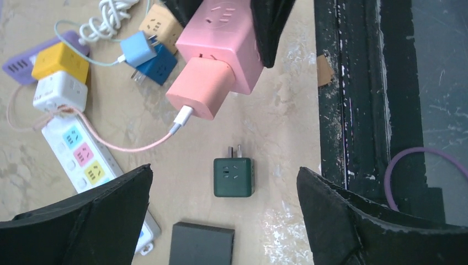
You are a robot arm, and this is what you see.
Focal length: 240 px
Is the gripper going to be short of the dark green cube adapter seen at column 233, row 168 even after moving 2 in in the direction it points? yes
